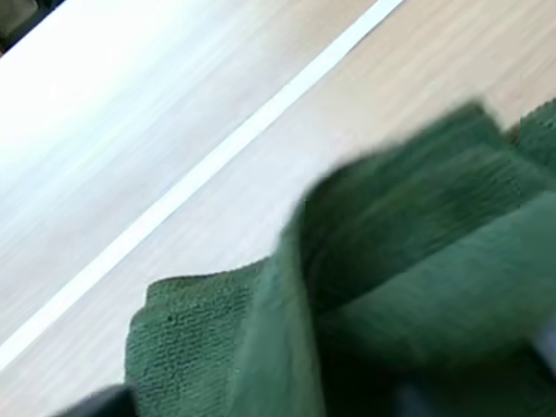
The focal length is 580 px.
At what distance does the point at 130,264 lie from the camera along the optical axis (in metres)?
0.26

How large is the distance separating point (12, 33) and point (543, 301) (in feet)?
7.19

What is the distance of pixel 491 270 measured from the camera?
0.12 meters

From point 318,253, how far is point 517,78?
0.12 m

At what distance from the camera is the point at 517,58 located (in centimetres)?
21.6

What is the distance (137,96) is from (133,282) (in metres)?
0.11

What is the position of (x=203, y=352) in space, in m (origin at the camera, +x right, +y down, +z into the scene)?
(-0.024, 0.047, 0.189)

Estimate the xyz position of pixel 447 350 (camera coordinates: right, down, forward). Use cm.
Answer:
(3.8, 3.2, 12.5)

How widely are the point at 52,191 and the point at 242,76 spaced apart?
0.12 meters

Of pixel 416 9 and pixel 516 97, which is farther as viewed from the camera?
pixel 416 9

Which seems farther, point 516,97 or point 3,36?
point 3,36

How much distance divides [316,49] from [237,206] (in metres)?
0.08

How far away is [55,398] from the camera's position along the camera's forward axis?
0.24 meters

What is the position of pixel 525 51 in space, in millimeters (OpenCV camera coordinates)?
(94, -60, 216)

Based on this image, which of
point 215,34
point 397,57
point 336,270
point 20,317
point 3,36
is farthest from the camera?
point 3,36

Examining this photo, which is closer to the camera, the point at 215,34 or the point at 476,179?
the point at 476,179

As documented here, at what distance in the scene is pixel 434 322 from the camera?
0.413 feet

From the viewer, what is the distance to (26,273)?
0.948 feet

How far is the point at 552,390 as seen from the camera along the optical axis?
13.0 cm

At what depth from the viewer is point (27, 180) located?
1.074 feet

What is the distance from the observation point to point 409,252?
0.470 ft

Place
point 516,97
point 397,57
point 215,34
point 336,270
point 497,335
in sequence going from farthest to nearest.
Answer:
point 215,34 → point 397,57 → point 516,97 → point 336,270 → point 497,335

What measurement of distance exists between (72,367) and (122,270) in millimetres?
45
